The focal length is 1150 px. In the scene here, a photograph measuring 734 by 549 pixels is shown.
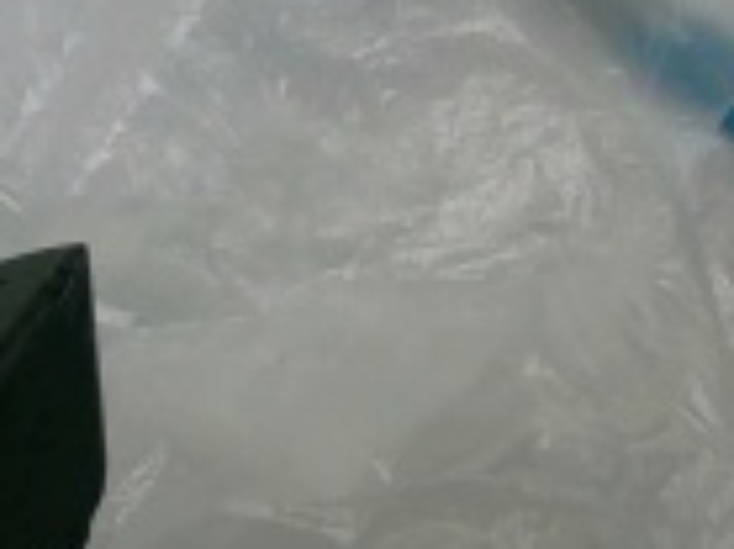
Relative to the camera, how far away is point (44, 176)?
216 millimetres

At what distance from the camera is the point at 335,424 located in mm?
194

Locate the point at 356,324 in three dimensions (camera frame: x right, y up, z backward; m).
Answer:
(-0.002, -0.009, -0.201)

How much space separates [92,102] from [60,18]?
0.022 metres

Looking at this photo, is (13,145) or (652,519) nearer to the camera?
(652,519)

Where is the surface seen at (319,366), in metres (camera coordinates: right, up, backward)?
(-0.008, -0.016, -0.198)

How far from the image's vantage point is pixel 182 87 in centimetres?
22.2

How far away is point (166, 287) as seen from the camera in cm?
20.6

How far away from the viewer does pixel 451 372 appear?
0.645 feet

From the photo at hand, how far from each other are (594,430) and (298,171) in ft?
0.234

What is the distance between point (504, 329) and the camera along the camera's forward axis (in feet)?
0.651

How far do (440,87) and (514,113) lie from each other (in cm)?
1.5

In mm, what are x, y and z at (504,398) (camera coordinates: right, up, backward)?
(23, -21, -194)

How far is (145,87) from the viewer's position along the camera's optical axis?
0.730ft

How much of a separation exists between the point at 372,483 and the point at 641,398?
0.154ft

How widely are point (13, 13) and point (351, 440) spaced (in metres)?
0.113

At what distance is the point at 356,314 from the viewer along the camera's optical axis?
0.202 m

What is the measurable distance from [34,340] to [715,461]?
13.1cm

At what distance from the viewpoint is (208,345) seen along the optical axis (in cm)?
20.1
